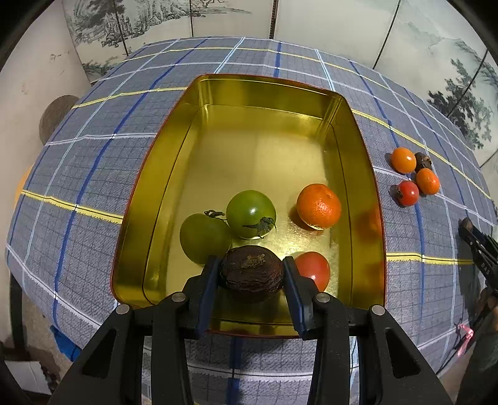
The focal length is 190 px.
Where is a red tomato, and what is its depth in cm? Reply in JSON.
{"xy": [312, 264], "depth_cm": 12.1}
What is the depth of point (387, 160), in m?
0.204
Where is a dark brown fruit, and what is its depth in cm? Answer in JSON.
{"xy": [251, 272], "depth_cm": 9.9}
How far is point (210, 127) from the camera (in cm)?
20.1
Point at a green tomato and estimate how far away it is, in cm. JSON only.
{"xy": [251, 215], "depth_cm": 12.9}
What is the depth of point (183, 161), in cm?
17.9
